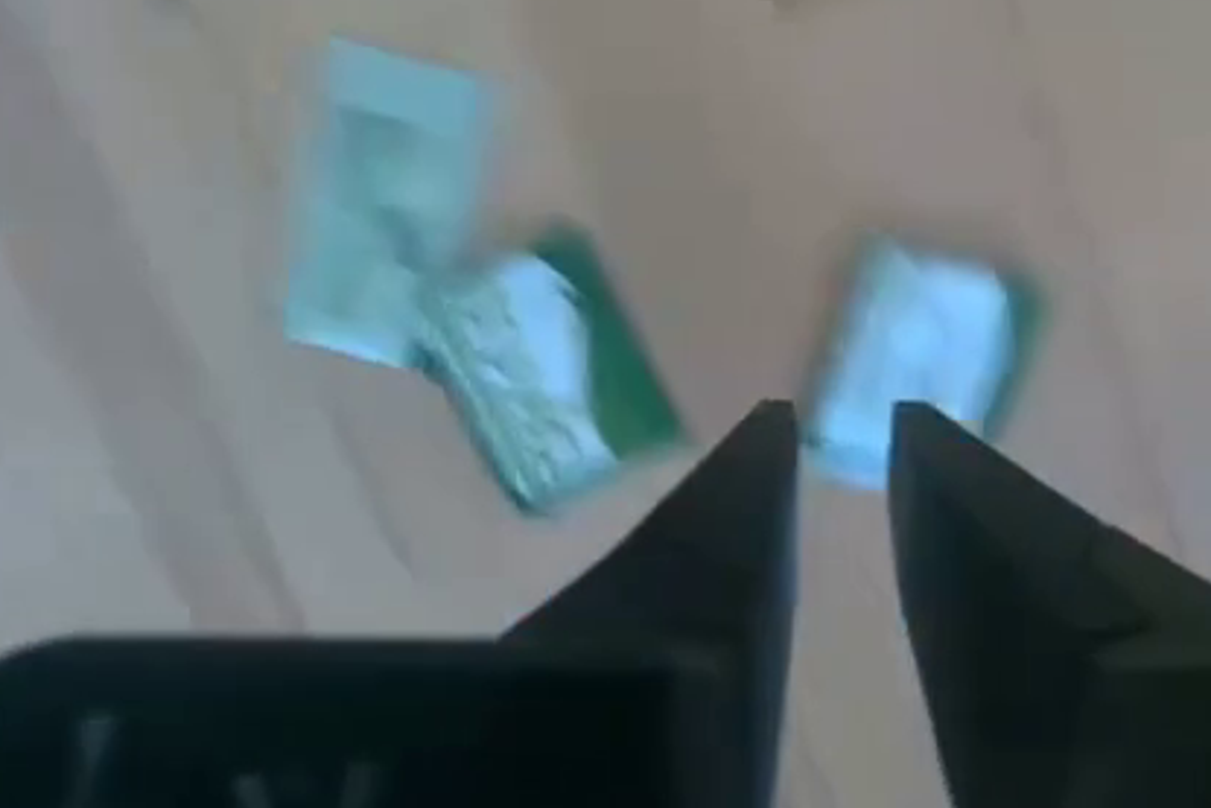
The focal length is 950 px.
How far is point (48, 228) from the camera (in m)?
0.198
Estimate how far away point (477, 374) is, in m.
0.202
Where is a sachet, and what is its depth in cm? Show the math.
Location: (911, 363)
Edge pixels: (825, 342), (1008, 403)
Size in the image = sqrt((1008 - 825)^2 + (403 - 342)^2) = 193 px
Physical size ≈ 4.2 cm
Depth = focal length * physical size / size in the image = 950 * 4.2 / 193 = 20.7 cm
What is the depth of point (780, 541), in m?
0.071
